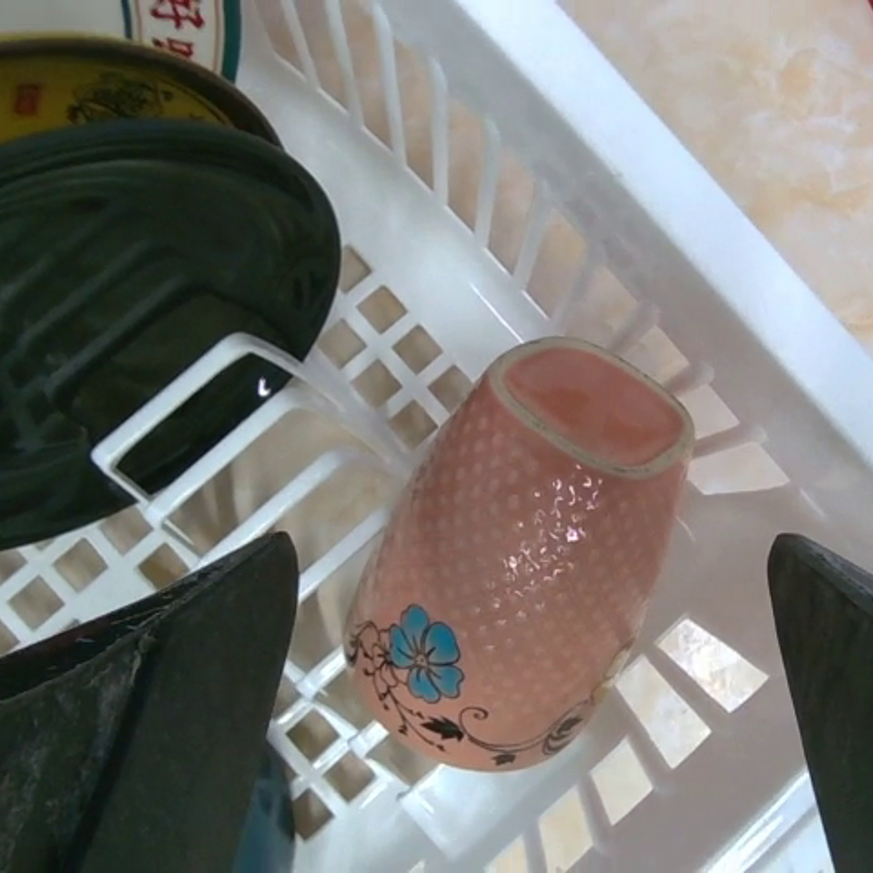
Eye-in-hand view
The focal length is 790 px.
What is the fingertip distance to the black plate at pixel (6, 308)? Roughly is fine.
14 centimetres

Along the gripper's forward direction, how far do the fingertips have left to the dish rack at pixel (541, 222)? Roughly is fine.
10 centimetres

